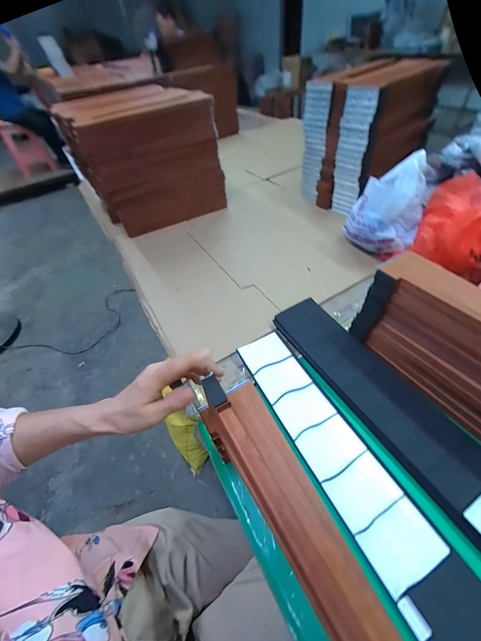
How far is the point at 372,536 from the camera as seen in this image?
32.4 cm

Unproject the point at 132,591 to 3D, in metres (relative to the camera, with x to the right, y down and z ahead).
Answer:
(-0.138, 0.346, 0.332)

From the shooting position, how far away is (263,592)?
0.391 meters

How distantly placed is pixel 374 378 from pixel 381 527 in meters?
0.206

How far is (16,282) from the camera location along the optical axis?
76.95 inches

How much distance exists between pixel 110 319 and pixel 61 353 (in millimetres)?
318

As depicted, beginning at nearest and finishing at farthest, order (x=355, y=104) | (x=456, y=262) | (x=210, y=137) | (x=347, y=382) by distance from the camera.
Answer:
(x=347, y=382) < (x=456, y=262) < (x=355, y=104) < (x=210, y=137)

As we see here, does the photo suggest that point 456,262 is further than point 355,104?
No

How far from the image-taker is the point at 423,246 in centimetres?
58.7

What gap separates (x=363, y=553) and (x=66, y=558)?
32.2 centimetres

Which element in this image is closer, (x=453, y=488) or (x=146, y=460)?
(x=453, y=488)

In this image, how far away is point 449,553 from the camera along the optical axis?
0.309 meters

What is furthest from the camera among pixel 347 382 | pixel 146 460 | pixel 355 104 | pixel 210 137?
pixel 146 460

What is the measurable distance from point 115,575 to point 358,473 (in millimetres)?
349

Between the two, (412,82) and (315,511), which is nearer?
(315,511)

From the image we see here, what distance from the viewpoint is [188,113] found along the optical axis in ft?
2.362

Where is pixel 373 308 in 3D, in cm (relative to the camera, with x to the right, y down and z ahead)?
(23.0, -2.1, 44.9)

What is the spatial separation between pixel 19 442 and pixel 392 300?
530mm

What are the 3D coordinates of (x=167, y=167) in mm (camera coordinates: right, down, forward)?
(-212, -442, 753)

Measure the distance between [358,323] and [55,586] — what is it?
49.4 cm

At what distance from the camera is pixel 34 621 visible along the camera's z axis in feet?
0.511

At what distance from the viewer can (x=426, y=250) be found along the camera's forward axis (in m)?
0.584

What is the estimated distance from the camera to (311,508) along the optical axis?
0.256m
